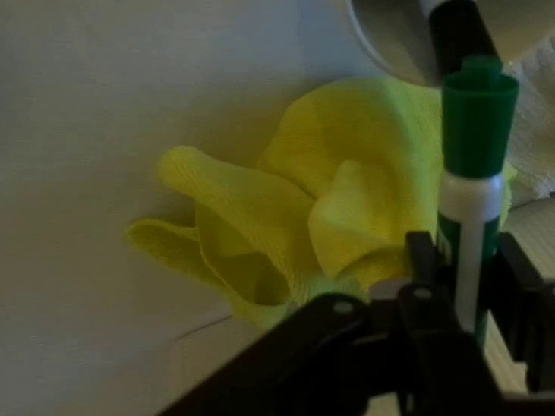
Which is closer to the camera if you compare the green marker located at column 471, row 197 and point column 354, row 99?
green marker located at column 471, row 197

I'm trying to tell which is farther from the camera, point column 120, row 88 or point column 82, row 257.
point column 82, row 257

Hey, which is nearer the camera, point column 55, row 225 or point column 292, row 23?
point column 292, row 23

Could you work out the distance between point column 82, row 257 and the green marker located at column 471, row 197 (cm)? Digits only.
25.3

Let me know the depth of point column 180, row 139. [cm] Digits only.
28.8

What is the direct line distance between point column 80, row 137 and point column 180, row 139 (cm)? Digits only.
4.5

